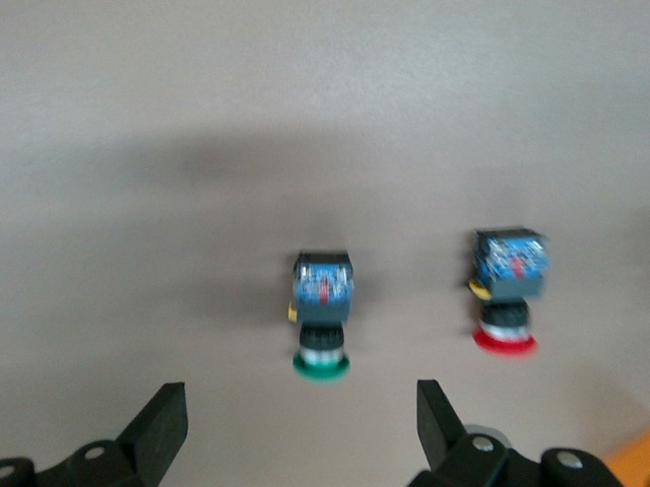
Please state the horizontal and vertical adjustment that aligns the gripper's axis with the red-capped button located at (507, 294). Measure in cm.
right: 12.0 cm, up: 2.1 cm
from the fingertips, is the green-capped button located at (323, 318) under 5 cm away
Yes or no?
no
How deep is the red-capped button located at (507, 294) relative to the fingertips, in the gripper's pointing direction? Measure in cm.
around 7.3 cm
